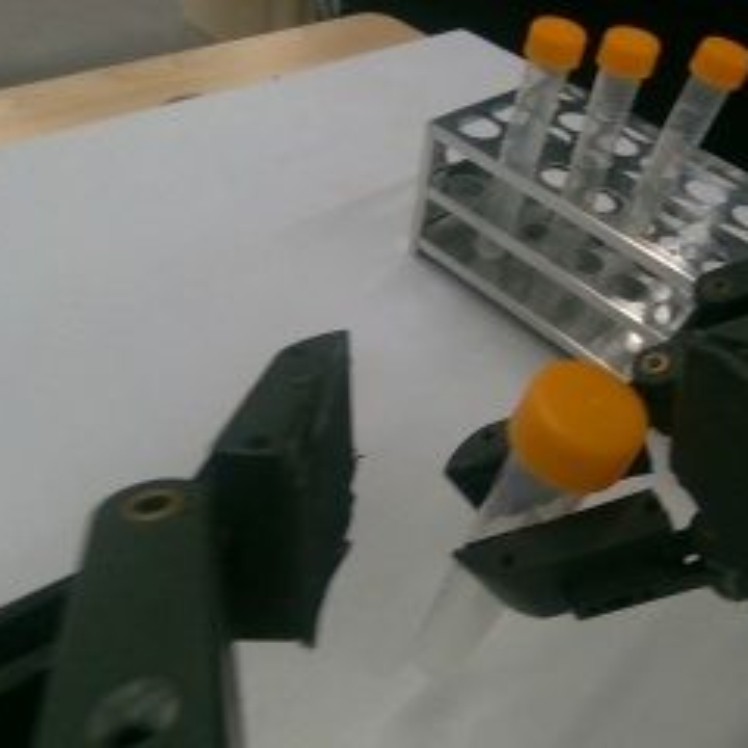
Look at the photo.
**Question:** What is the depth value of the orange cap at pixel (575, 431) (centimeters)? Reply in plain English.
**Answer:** The distance between the lens and the orange cap at pixel (575, 431) is 10.4 centimeters.

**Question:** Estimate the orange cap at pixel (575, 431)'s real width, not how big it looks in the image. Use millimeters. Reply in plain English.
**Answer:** For the orange cap at pixel (575, 431), the width is 20 millimeters.

